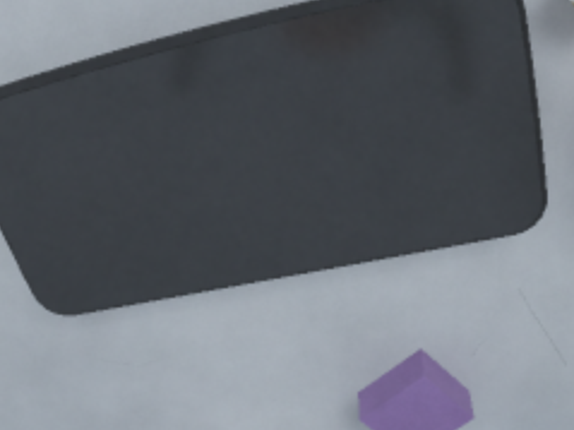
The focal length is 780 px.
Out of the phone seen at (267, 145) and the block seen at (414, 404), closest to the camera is the phone.
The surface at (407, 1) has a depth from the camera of 17.1 cm.
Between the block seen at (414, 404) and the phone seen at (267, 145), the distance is 9.2 cm.
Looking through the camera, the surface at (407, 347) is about 23.0 cm away.
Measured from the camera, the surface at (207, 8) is 18.2 cm away.
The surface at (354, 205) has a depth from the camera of 19.8 cm.
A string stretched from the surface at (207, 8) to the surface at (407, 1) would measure 4.8 cm.
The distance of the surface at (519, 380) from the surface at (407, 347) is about 4.0 cm.
